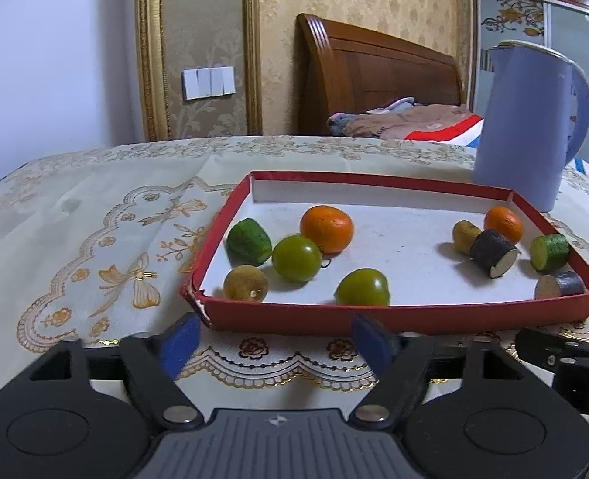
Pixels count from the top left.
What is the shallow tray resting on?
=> A table covered with a cloth.
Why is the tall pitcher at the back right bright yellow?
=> It isn't yellow; it's bluish-purple.
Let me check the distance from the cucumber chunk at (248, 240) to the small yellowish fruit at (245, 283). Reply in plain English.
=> The distance of the cucumber chunk at (248, 240) from the small yellowish fruit at (245, 283) is about 4.5 cm.
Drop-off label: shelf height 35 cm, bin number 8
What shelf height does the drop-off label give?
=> 35 cm
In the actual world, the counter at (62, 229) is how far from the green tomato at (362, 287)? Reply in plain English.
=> The counter at (62, 229) and the green tomato at (362, 287) are 32.1 cm apart.
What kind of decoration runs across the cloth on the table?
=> It has golden-brown flowers and curving, scalloped borders.
